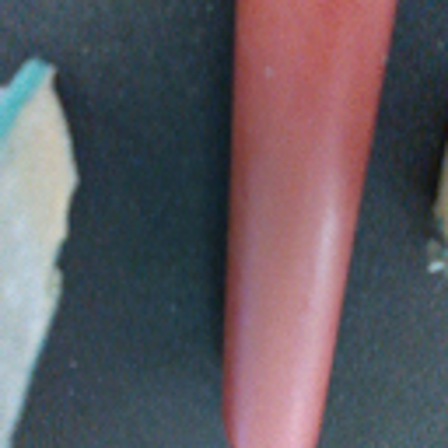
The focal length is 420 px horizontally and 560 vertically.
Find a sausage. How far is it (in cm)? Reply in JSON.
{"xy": [288, 211], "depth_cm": 6.9}
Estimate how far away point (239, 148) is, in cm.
7.1
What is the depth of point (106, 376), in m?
0.113
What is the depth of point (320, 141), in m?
0.063
